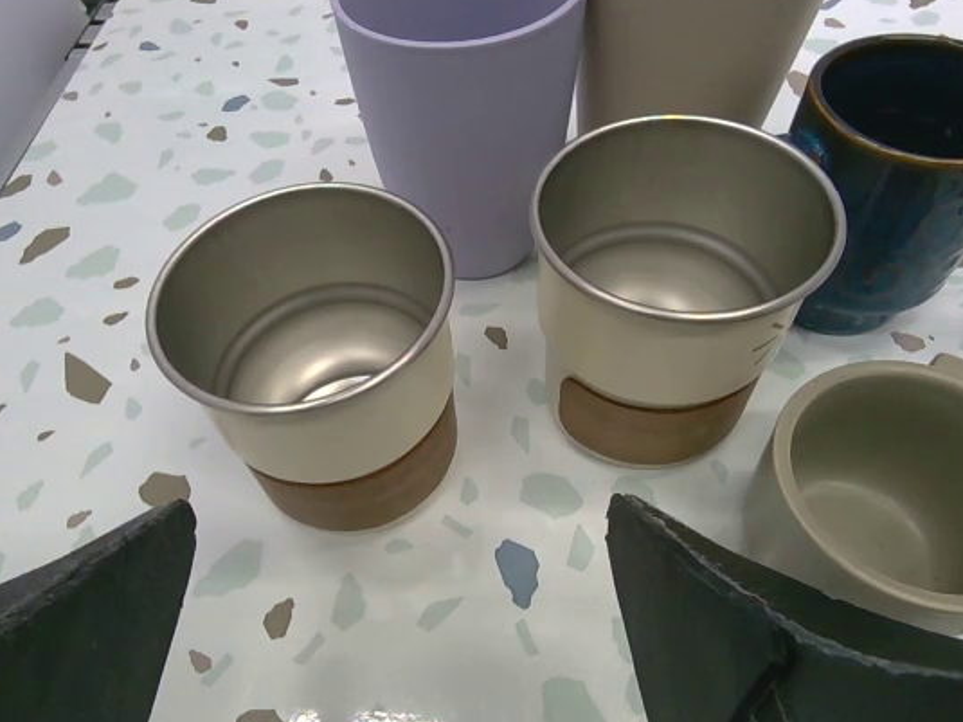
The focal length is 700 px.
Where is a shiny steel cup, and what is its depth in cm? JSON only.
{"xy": [296, 315], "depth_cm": 22.8}
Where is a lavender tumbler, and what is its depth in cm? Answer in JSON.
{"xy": [459, 49], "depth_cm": 18.9}
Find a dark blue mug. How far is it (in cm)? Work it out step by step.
Location: (900, 117)
Edges: (898, 35), (898, 312)
Apparent span = 312 - 35 = 277 px
Real span ≈ 8.6 cm
Depth = focal length * real span / apparent span = 700 * 8.6 / 277 = 21.7 cm
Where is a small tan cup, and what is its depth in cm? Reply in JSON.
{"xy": [875, 499], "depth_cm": 20.5}
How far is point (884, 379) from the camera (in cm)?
18.1
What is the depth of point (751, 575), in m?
0.100
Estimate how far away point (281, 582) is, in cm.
21.8
